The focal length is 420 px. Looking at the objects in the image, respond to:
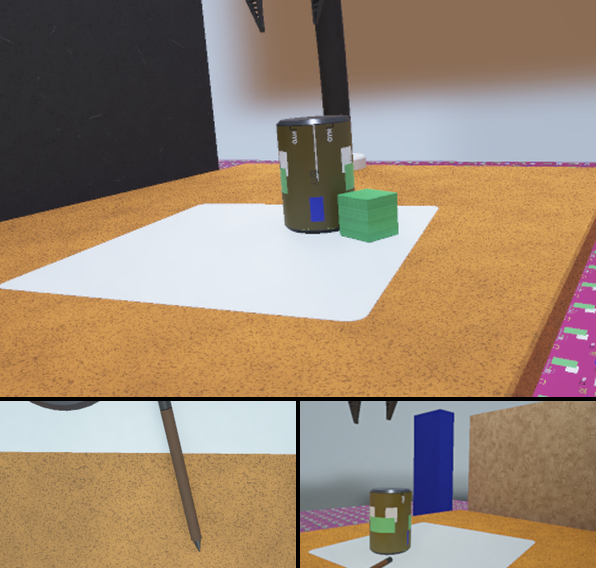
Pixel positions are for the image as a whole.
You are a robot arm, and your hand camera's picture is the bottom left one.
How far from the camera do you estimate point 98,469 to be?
0.35 m

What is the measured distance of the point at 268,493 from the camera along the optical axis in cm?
35.3

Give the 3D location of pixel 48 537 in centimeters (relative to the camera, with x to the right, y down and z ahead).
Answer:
(-9.0, 4.8, 38.2)

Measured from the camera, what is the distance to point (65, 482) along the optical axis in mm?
359

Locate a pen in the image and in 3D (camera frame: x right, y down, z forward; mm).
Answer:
(179, 465), at (25, -15, 336)

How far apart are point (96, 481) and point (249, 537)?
144mm

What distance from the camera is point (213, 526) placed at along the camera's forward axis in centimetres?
36.8

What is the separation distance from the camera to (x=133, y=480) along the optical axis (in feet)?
1.16

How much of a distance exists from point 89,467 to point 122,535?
6.9cm

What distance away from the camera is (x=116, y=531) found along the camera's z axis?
0.38 m

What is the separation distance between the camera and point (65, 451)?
0.35m

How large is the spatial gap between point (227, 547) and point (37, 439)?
0.19m

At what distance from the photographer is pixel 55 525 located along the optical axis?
1.234 feet

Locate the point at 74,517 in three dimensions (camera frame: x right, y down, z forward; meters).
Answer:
(-0.065, 0.029, 0.372)
